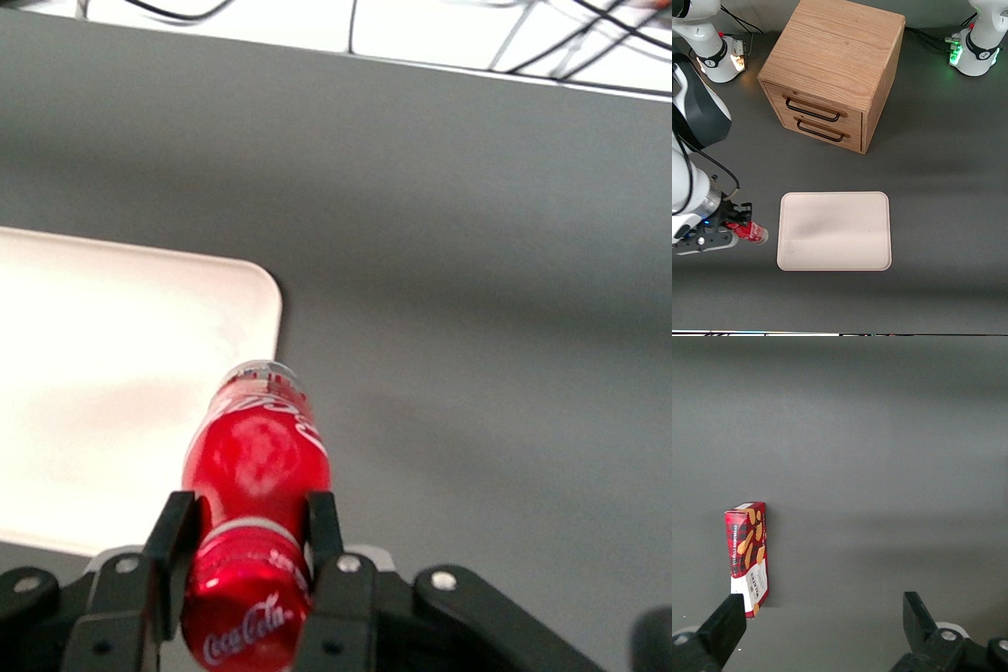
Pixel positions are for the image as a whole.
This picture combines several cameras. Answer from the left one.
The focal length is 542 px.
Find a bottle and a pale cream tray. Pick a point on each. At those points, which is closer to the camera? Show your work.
Bottle: pixel (251, 483), depth ≈ 13.9 cm
Pale cream tray: pixel (35, 370), depth ≈ 45.6 cm
Depths: 13.9 < 45.6
Closer: bottle
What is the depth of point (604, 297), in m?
0.435
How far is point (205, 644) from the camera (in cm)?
10.8
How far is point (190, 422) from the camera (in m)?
0.451
